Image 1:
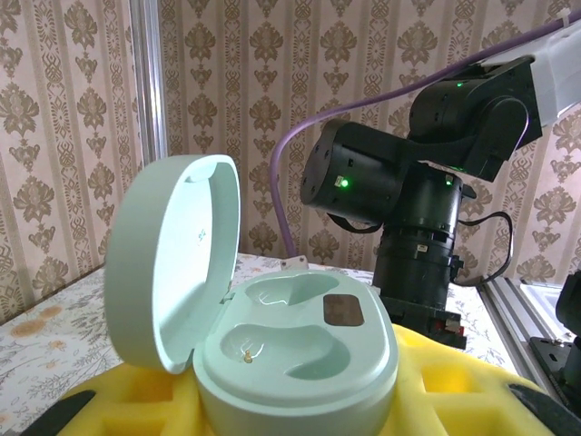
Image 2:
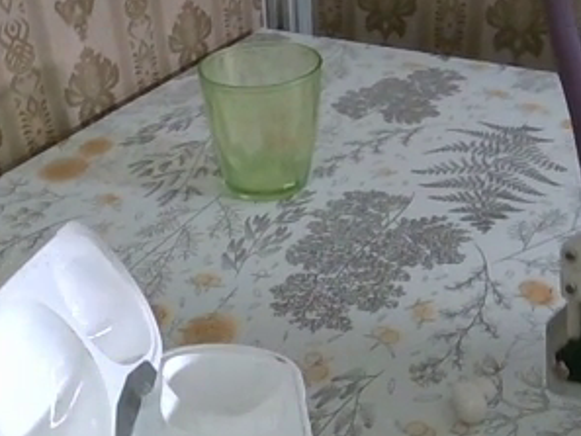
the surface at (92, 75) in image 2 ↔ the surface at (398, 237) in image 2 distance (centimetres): 33.7
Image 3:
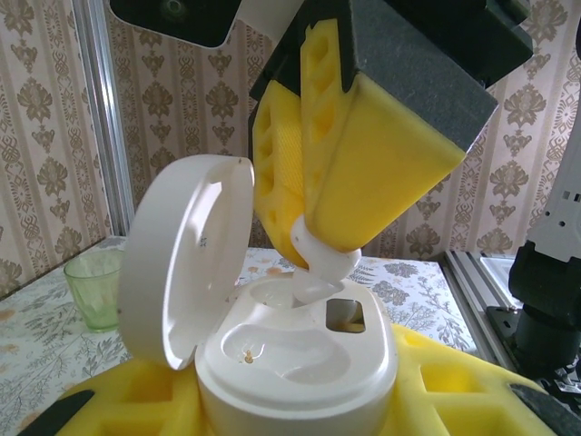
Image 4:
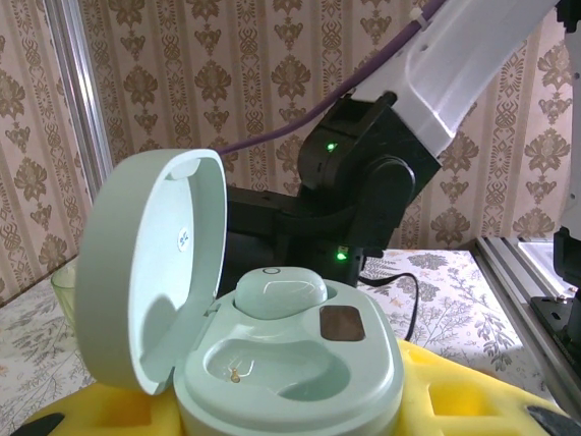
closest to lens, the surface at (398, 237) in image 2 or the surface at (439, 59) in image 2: surface at (398, 237) in image 2
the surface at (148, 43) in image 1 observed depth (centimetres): 71.4
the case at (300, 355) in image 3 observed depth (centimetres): 7.5
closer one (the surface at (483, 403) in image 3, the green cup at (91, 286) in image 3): surface at (483, 403) in image 3
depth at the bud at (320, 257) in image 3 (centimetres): 8.9
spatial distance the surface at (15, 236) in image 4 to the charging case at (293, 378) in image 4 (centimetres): 70.4
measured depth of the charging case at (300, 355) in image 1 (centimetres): 6.9
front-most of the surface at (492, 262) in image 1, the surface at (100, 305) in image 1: surface at (100, 305) in image 1
